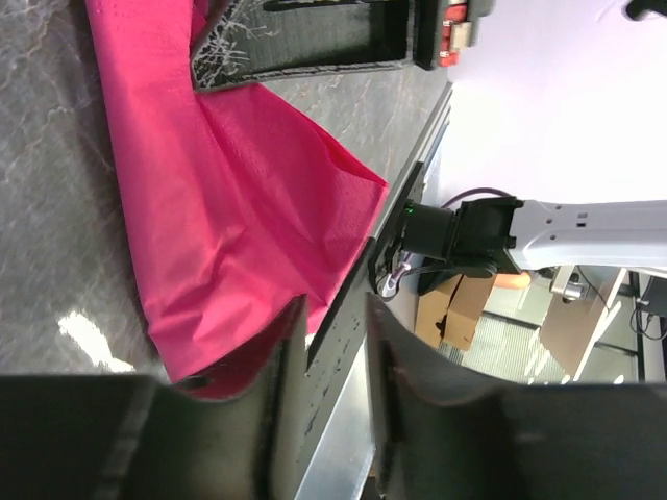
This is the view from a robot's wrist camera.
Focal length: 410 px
<question>checking depth order, point (159,309) or point (49,355) nearer the camera?</question>
<answer>point (49,355)</answer>
<question>Work out how far point (569,241) is from the camera's viewpoint. Report lengths in inches.</question>
<answer>15.3</answer>
<question>What's the camera depth reading for point (3,267) (inches)?</question>
<answer>4.2</answer>
<question>Point (200,163) or point (53,345): which one is farther away from the camera?</question>
<answer>point (200,163)</answer>
